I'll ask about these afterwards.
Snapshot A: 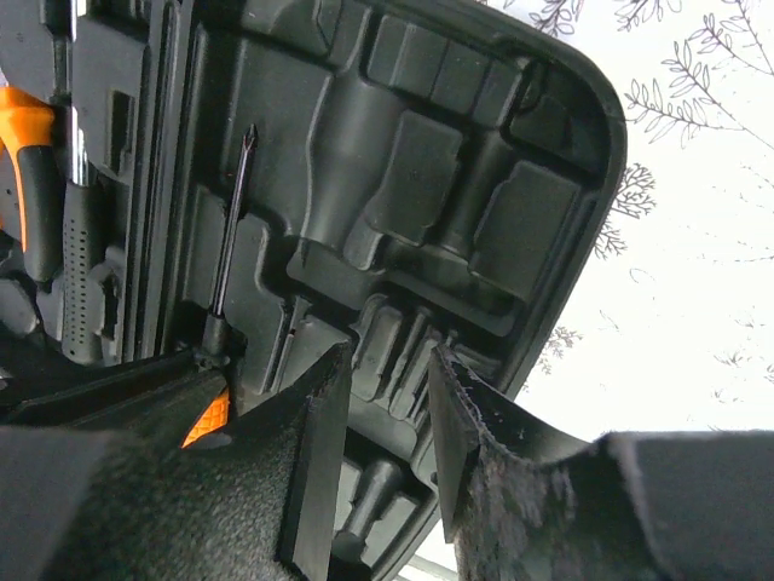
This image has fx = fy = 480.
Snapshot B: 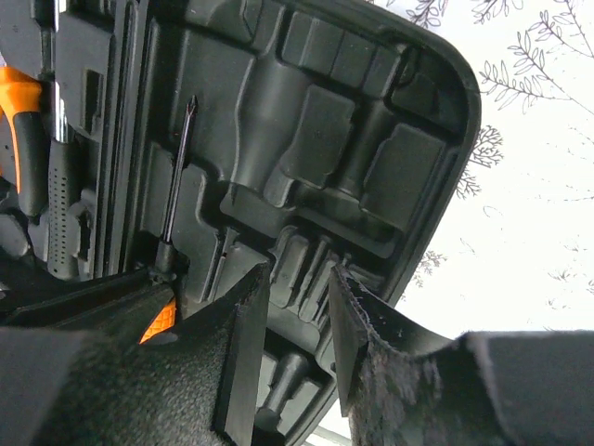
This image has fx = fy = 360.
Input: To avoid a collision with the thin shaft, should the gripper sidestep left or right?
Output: right
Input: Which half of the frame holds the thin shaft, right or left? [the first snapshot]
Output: left
